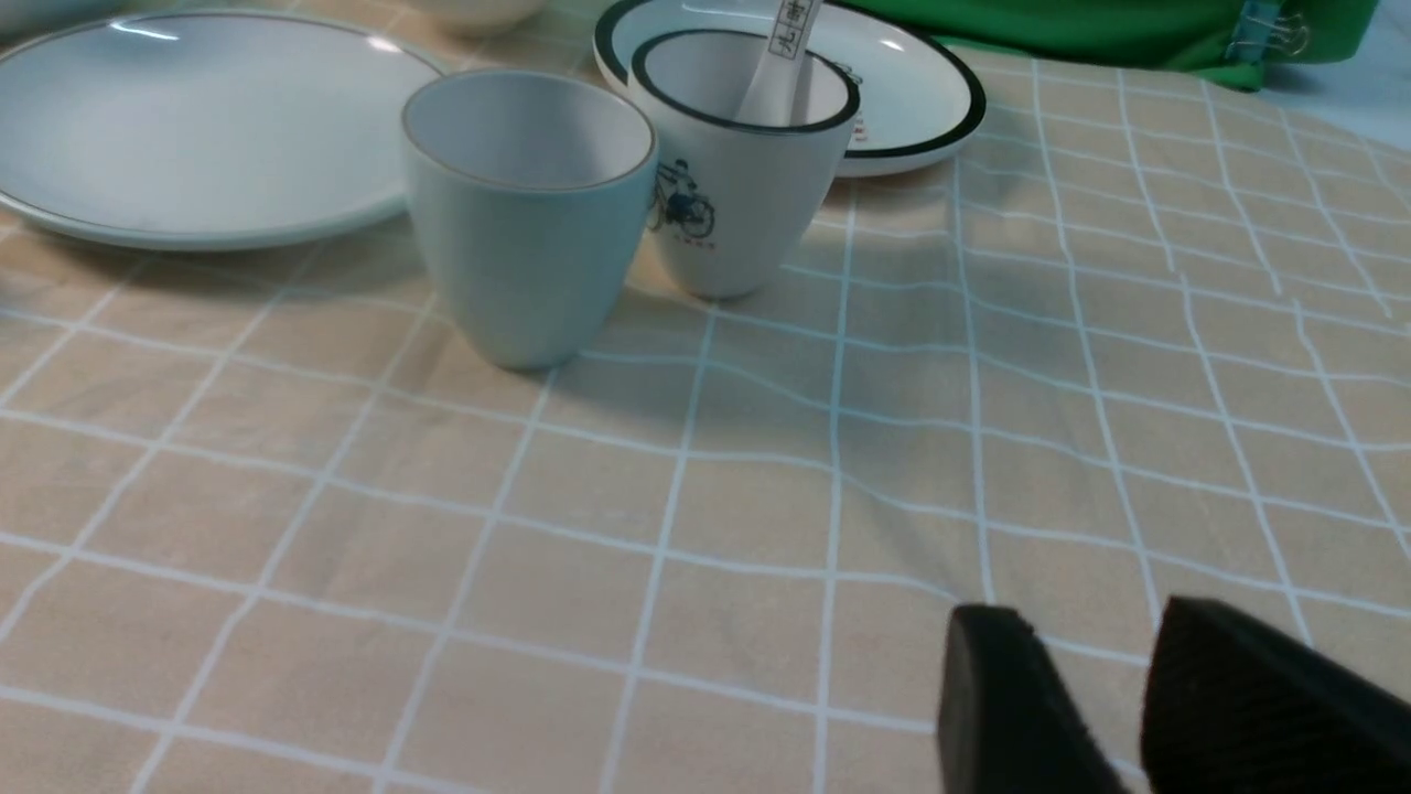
Which horizontal direction in the image must a gripper holding the cup near (526,145) go to deliver it to the spoon near (766,108), right or left? -> Right.
Suppose the picture is spun 180°: on which side of the spoon near (766,108) does the cup near (526,145) land, right or left? -> Right.
